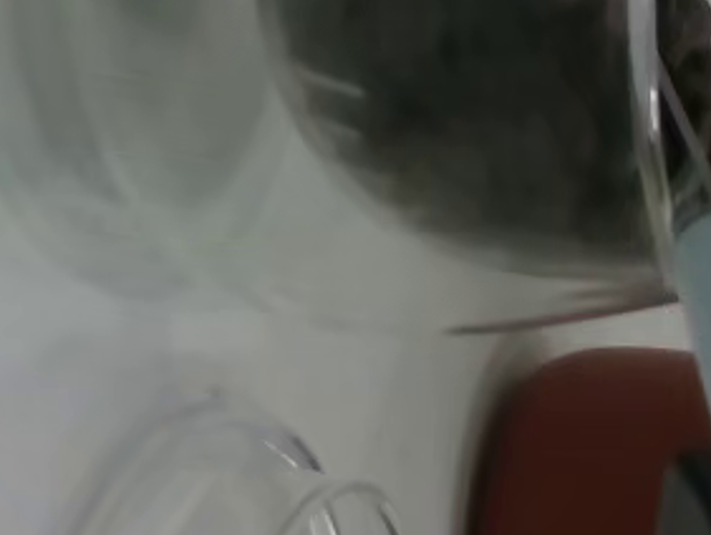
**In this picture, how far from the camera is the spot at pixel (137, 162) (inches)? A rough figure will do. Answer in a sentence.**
The estimated depth of the spot at pixel (137, 162) from the camera is 8 in.

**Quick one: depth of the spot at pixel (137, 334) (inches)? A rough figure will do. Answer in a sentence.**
The spot at pixel (137, 334) lies at roughly 8 in from the camera.

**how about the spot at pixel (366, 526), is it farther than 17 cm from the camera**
yep

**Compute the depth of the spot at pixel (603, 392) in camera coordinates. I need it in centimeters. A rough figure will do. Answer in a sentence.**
The range from the camera to the spot at pixel (603, 392) is 34 cm.

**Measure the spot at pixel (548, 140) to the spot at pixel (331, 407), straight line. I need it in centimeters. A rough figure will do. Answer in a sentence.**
From the spot at pixel (548, 140) to the spot at pixel (331, 407) it is 12 cm.

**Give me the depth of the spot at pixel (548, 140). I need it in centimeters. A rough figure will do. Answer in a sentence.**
The spot at pixel (548, 140) lies at roughly 16 cm from the camera.

